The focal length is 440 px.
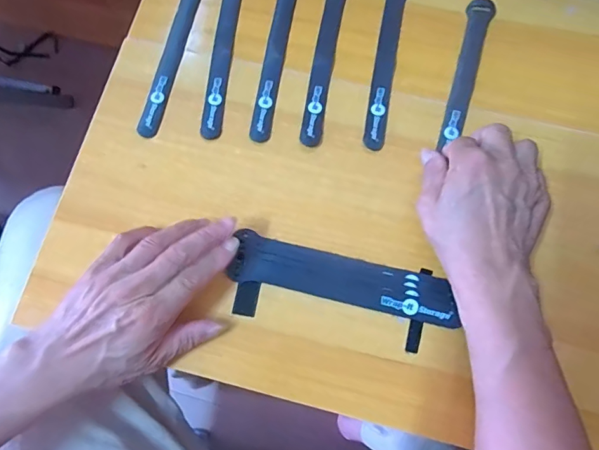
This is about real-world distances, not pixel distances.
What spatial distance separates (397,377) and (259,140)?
0.242 m

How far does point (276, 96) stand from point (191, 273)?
202 millimetres

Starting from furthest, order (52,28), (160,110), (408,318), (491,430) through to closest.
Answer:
(52,28)
(160,110)
(408,318)
(491,430)

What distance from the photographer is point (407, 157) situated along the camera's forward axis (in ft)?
1.372

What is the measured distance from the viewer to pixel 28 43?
3.402ft

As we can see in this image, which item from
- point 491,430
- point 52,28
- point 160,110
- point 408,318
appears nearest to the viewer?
point 491,430

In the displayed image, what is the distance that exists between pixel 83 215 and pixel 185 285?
135mm

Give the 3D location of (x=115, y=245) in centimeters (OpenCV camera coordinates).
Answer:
(-14.9, 1.7, 34.4)

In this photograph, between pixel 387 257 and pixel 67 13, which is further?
pixel 67 13

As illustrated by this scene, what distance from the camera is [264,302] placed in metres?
0.369

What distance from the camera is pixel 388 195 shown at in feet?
1.341

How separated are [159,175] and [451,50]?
312 mm

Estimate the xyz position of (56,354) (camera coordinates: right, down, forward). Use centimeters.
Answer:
(-17.5, 9.3, 30.1)

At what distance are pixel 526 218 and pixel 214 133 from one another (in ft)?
0.890

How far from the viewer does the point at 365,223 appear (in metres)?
0.400

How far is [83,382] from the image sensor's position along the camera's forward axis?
1.000ft

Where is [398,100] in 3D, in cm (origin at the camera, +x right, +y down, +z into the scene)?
(9.4, -11.9, 43.6)

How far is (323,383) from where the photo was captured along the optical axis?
0.353 metres

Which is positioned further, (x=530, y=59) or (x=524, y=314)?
(x=530, y=59)

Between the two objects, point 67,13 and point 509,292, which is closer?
point 509,292

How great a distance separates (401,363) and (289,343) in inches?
3.62

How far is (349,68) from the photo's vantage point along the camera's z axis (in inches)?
17.52

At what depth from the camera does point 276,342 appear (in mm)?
358
